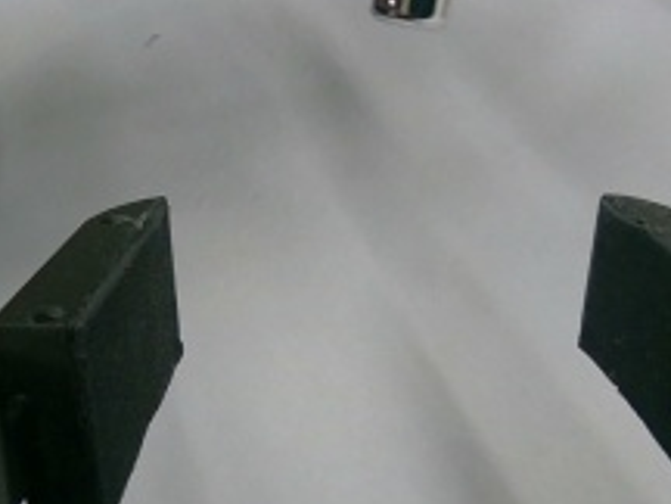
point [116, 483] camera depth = 3.2in
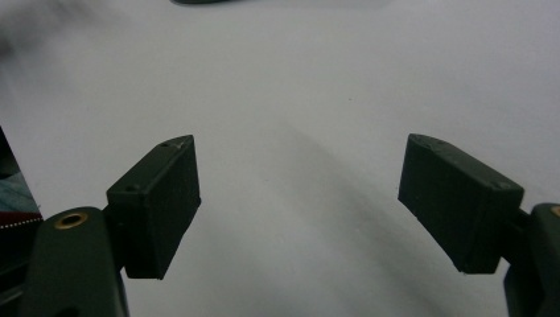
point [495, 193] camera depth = 2.6in
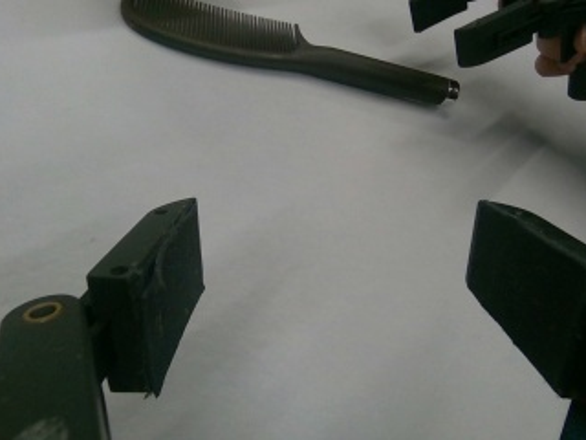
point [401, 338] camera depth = 6.8in
